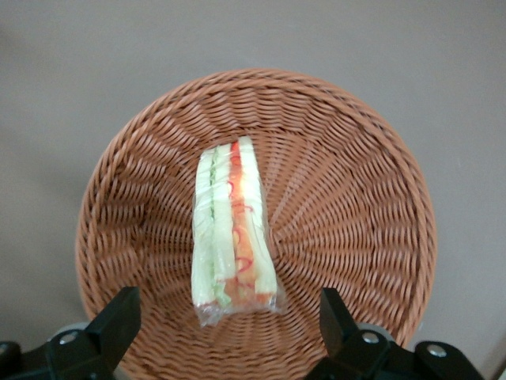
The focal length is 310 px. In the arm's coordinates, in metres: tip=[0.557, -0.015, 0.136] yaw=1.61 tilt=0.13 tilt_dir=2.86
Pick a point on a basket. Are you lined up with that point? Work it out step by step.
Basket: at (349, 197)
Spot straight below the gripper: (233, 283)
Offset right in the image: about 0.106 m
Offset up in the image: about 0.042 m
Image right, in the arm's axes = (cos(yaw), sin(yaw)) = (cos(1.61), sin(1.61)) = (-0.039, 0.999)
Image up, in the arm's axes = (-sin(yaw), cos(yaw)) = (-0.999, -0.039)
Move = offset right * image right + offset up * image up = 0.106 * (-0.039, 0.999) + 0.042 * (-0.999, -0.039) = (-0.046, 0.104) m
Target = tip + move = (0.557, -0.015) + (-0.046, 0.104) = (0.511, 0.089) m
Distance to move = sqrt((-0.046)^2 + 0.104^2) = 0.114 m
Lined up (within 0.02 m)? 0.114 >= 0.02, so no
